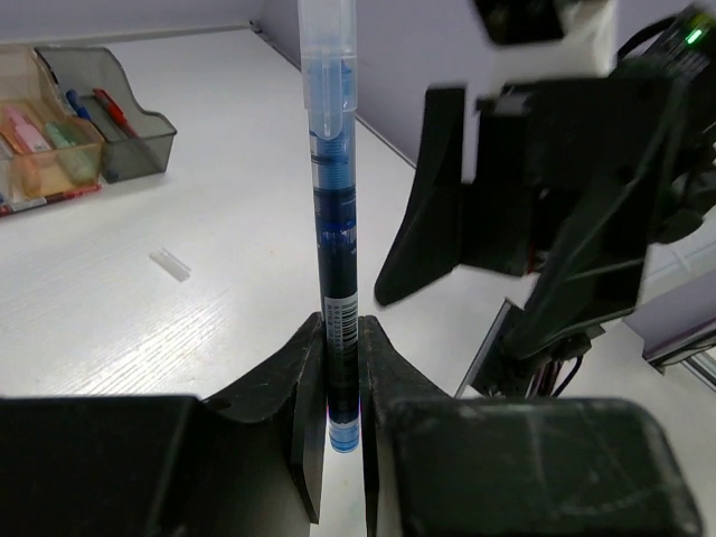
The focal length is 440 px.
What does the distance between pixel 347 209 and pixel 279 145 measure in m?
0.61

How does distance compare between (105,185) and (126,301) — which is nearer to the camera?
(126,301)

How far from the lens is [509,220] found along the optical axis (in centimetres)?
23.0

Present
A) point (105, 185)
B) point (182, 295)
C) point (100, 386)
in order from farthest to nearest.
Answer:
point (105, 185)
point (182, 295)
point (100, 386)

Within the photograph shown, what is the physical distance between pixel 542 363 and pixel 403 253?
17.51 inches

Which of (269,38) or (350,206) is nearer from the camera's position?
(350,206)

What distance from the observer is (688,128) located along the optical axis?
0.22 meters

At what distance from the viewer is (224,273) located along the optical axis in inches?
19.34

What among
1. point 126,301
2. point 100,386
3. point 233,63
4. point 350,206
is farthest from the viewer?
point 233,63

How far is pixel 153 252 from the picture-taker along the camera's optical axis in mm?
467

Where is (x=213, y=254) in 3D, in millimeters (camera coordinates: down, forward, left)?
(-23, 500, 169)

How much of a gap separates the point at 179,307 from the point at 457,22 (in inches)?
24.87

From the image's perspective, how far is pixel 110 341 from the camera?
1.289 ft

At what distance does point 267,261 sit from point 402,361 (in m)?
0.45

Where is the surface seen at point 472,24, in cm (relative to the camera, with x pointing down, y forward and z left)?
(-41.0, 71.0, -18.3)

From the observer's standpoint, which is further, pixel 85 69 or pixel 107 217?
pixel 85 69

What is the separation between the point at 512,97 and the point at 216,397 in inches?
8.10

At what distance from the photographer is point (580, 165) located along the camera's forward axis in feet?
0.65

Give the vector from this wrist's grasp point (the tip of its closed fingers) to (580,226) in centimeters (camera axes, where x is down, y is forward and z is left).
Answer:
(-3.5, 2.0, -9.1)

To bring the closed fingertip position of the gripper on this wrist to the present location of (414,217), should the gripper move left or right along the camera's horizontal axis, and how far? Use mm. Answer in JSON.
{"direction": "right", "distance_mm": 31}

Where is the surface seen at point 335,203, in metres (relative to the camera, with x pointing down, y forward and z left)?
(-0.017, 0.106, 0.006)

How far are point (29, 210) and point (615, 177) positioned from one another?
1.653ft

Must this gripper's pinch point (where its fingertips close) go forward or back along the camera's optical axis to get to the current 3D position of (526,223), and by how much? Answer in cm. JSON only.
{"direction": "forward", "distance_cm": 7.5}

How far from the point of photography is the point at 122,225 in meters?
0.47

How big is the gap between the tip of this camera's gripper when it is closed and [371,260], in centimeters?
47.0

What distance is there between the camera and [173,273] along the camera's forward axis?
1.517 ft

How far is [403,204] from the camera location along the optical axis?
0.73 metres
